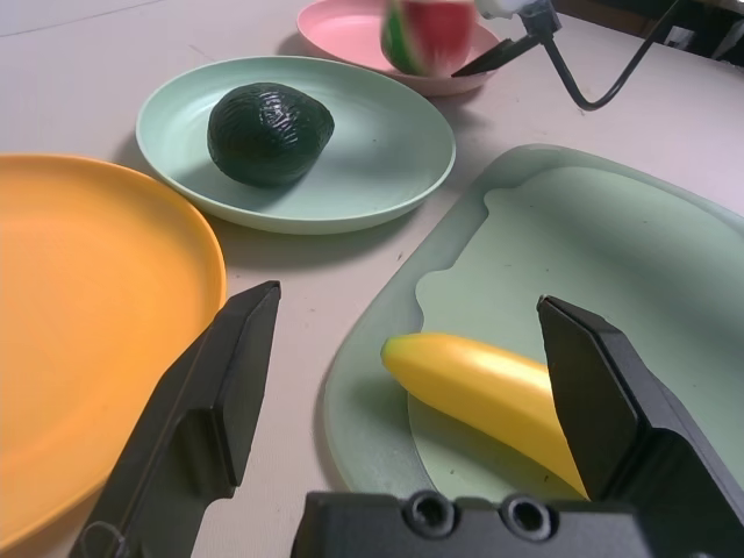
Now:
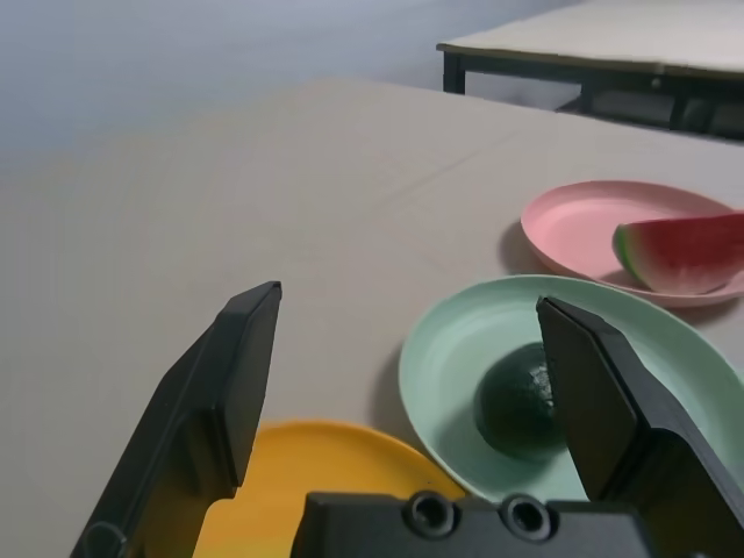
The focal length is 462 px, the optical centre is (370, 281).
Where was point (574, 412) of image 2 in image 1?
on the gripper
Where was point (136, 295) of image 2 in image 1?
out of view
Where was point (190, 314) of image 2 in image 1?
out of view
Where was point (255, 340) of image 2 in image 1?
on the gripper
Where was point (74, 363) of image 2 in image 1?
out of view
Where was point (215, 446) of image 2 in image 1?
on the gripper
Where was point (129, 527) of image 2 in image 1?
on the gripper
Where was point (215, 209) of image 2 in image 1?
out of view
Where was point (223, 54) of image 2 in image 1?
out of view
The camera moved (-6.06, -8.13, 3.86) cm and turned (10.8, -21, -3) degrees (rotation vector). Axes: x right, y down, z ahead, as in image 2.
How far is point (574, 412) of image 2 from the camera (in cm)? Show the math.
Same point in image 1: it moves with the camera, so can't triangulate
Depth ~ 10.1 cm
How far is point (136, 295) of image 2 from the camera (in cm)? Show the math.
Same point in image 1: out of view, so can't triangulate
Depth ~ 38.5 cm
